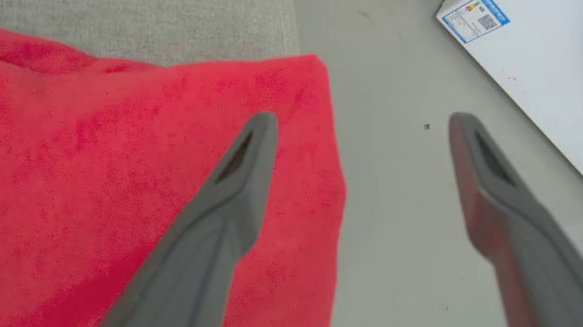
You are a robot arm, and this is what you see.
### From this vantage point, how far off is the point at (180, 259)? No need to be exact. Use a full sentence.
The distance between the lens and the point at (180, 259) is 3 inches.

### From this vantage point, how far off is the point at (506, 218)? No need to be exact. Use a full sentence.
The distance between the lens and the point at (506, 218) is 3 inches.

### From this vantage point, how far off is the point at (153, 41)? No need to be exact. Use a full sentence.
The distance between the lens and the point at (153, 41) is 8 inches.

### From this vantage point, how far off is the point at (473, 187)? No need to be exact. Use a full sentence.
The distance between the lens and the point at (473, 187) is 3 inches.

### From this vantage point, how far off is the point at (142, 220)? No need to be exact. Use a full sentence.
The distance between the lens and the point at (142, 220) is 7 inches.

### From this vantage point, how far off is the point at (51, 12)? No need to be exact. Use a full sentence.
The distance between the lens and the point at (51, 12) is 7 inches.

### How far is the point at (578, 281) located from the point at (142, 220)? No need to be exact. Use a full sentence.
A straight line from the point at (578, 281) to the point at (142, 220) would be 6 inches long.

### How far apart are the point at (506, 218) and the point at (153, 41) in real space, point to point? No need to be exact. Use a full sentence.
The distance separating the point at (506, 218) and the point at (153, 41) is roughly 7 inches.

